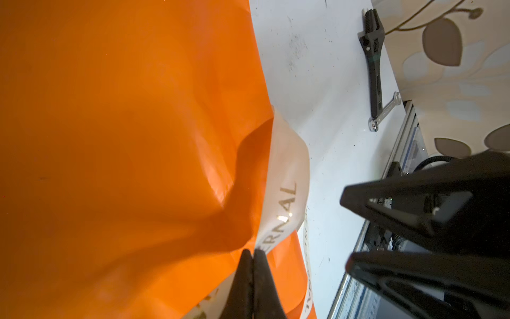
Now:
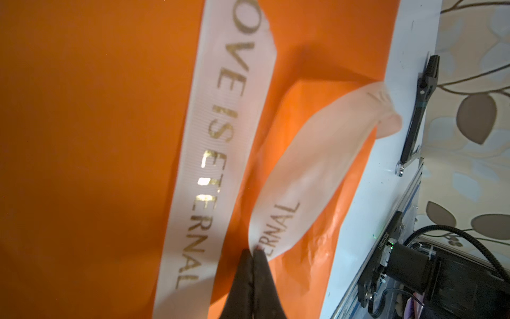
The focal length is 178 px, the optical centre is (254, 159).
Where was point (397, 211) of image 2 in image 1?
[392, 162]
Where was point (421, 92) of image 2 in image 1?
[368, 49]
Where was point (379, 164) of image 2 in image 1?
[343, 131]
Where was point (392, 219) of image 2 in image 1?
[389, 171]
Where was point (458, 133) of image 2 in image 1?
[432, 64]
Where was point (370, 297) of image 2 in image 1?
[382, 250]
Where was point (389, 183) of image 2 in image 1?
[365, 142]
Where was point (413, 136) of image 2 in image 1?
[375, 90]
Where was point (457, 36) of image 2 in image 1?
out of view
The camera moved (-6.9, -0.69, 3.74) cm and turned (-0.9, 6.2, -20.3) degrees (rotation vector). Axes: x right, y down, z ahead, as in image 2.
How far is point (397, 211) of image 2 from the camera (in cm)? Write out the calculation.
Match in image 1: (392, 162)
Lens distortion: small
Without the rotation = (392, 162) rotated by (0.9, -6.2, 20.3) degrees = (355, 200)
Parallax in x = 355 - 397 = -42 px
Pixels from centre = 355 - 254 = 101 px
Depth = (focal length * move right - pixels from centre * move ahead) / parallax = (178 * (-6.9) - 101 * 3.74) / (-42) = (-1228.2 - 377.74) / (-42) = -1605.94 / (-42) = 38.2 cm
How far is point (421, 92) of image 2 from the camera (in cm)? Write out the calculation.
Match in image 1: (368, 49)
Lens distortion: small, but non-square pixels can throw off triangulation
Depth by eye ≈ 31.9 cm
